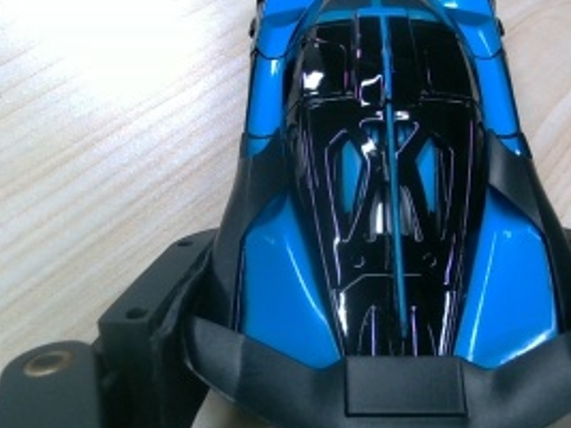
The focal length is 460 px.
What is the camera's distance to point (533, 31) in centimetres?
14.9

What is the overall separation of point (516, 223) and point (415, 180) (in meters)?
0.018

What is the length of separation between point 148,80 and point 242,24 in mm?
38

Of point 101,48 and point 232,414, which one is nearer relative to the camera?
point 232,414

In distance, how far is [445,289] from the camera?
68 millimetres

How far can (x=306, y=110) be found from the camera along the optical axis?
0.082 m

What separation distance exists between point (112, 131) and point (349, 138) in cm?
8.9

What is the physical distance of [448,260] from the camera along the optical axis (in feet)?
0.228

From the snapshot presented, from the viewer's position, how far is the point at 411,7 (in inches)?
3.70

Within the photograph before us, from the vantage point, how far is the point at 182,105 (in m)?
0.145

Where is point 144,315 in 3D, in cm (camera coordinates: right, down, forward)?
(-2.0, 1.4, 6.7)

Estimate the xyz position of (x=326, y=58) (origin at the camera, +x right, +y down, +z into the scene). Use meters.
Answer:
(0.008, -0.029, 0.087)

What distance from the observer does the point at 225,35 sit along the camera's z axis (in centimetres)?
16.1

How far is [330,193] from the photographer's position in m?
0.075

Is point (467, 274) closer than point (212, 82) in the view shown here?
Yes

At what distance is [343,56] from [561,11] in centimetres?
11.7

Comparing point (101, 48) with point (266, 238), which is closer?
point (266, 238)

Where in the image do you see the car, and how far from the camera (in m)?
(390, 155), 0.075 m
